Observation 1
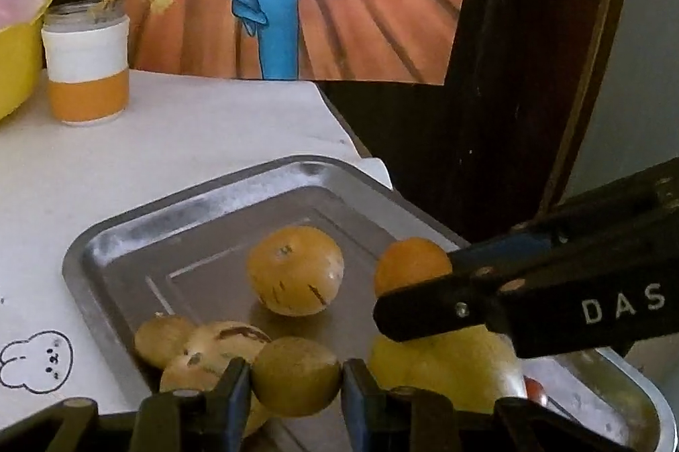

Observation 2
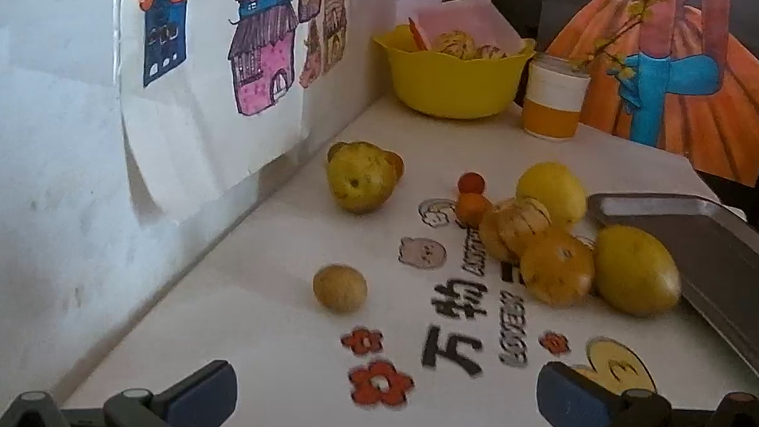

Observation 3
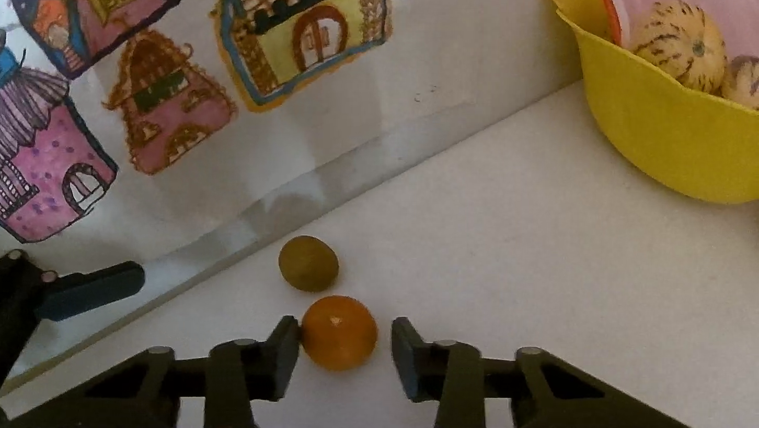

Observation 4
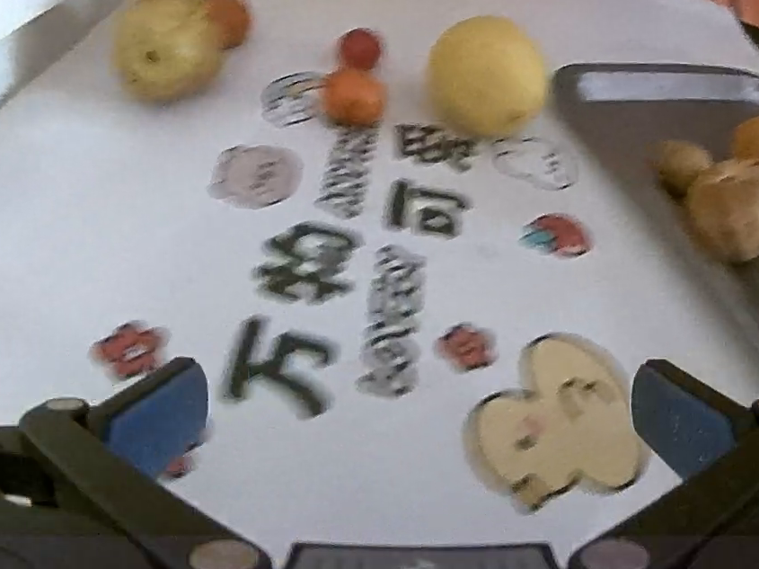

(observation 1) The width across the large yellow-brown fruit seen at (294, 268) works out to 4.7 centimeters.
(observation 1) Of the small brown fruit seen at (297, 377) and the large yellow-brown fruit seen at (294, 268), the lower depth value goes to the small brown fruit.
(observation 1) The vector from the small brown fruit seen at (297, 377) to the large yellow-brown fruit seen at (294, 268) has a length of 9.0 centimeters.
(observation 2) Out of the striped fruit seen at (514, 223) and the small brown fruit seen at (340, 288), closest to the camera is the small brown fruit.
